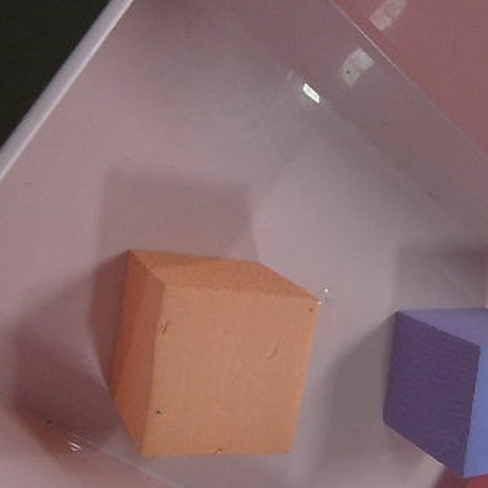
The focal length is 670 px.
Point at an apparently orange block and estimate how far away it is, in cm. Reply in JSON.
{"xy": [217, 332], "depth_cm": 23.9}
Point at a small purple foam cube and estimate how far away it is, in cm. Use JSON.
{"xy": [480, 378], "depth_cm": 29.2}
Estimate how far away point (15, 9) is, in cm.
24.8
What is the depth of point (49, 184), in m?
0.263
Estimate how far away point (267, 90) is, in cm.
29.6
